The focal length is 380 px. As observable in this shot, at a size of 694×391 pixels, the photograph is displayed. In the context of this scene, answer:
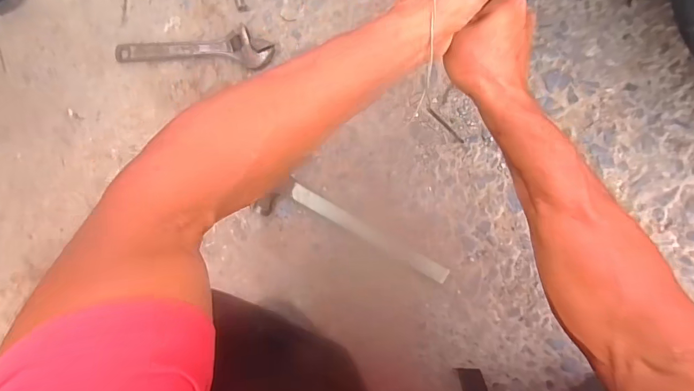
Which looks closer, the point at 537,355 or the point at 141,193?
the point at 141,193

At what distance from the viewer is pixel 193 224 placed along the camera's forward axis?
10.31 inches

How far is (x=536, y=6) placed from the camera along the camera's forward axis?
581 millimetres

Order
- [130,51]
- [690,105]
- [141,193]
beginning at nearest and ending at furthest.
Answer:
[141,193] → [690,105] → [130,51]

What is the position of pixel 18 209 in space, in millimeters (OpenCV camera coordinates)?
(-633, 26, 727)

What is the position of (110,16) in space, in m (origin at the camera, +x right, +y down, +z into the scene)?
(-0.438, -0.331, 0.698)

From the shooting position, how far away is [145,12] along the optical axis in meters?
0.686

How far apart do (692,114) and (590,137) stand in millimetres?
141

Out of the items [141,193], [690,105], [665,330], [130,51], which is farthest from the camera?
[130,51]

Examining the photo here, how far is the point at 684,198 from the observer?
1.862 feet

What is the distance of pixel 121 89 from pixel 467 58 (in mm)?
650

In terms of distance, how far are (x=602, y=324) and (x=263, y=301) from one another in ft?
1.639

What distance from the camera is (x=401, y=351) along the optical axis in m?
0.600

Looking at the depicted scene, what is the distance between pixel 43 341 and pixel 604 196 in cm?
37.7

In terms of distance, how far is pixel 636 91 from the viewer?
0.570 meters

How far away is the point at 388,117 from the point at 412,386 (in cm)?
44.2

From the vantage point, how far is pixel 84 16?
70.9cm

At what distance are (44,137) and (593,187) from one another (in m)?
0.875

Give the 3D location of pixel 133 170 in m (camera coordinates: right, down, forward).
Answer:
(-0.140, -0.016, 0.248)

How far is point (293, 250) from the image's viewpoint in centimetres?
65.2

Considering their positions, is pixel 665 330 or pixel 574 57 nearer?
pixel 665 330

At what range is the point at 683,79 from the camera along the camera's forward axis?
559mm

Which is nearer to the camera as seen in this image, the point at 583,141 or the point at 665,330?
the point at 665,330
